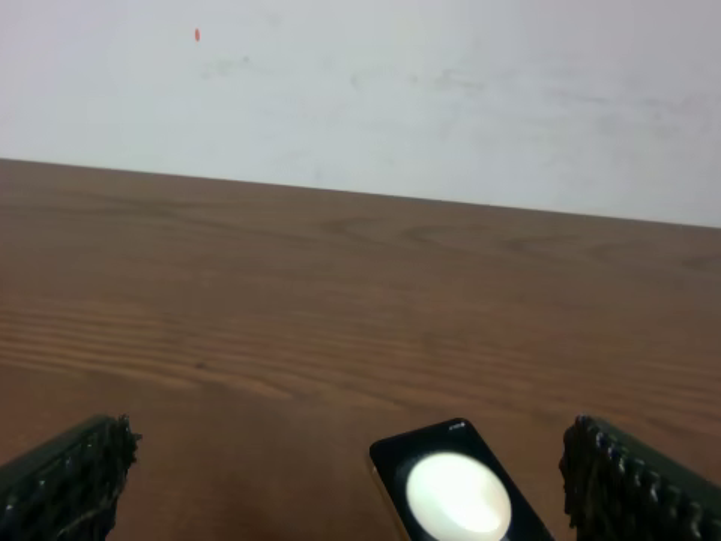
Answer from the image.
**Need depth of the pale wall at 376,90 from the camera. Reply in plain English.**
In camera coordinates, the pale wall at 376,90 has a depth of 0.553 meters.

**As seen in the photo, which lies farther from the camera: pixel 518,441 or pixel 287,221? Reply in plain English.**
Seen from the camera, of pixel 518,441 and pixel 287,221 the further one is pixel 287,221.

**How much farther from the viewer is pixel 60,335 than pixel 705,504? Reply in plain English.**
From the viewpoint, pixel 60,335 is farther than pixel 705,504 by approximately 0.283 meters.

